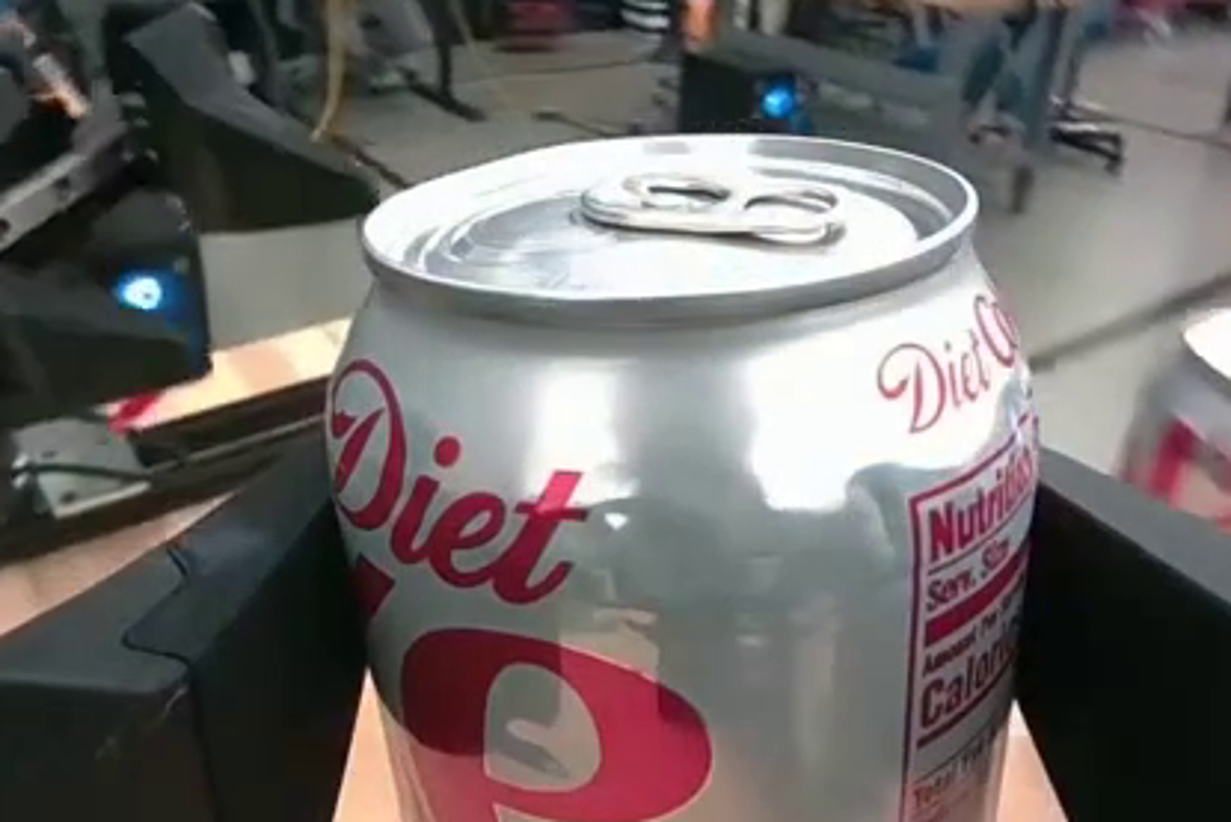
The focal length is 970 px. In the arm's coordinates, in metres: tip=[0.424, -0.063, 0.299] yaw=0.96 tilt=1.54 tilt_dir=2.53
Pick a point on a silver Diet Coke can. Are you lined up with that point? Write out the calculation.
Silver Diet Coke can: at (662, 526)
Where the gripper would land if lowered vertically: (704, 477)
Gap right in the image: about -0.007 m
Gap up in the image: about -0.035 m
Image right, in the arm's axes = (cos(yaw), sin(yaw)) = (cos(0.96), sin(0.96)) = (0.574, 0.819)
Image up, in the arm's axes = (-sin(yaw), cos(yaw)) = (-0.819, 0.574)
Move = gap right * image right + gap up * image up = -0.007 * (0.574, 0.819) + (-0.035) * (-0.819, 0.574) = (0.025, -0.026) m
New position = tip + move = (0.424, -0.063) + (0.025, -0.026) = (0.449, -0.089) m
Distance to move = sqrt(0.025^2 + (-0.026)^2) = 0.036 m
Lined up (within 0.02 m)? 0.036 >= 0.02, so no
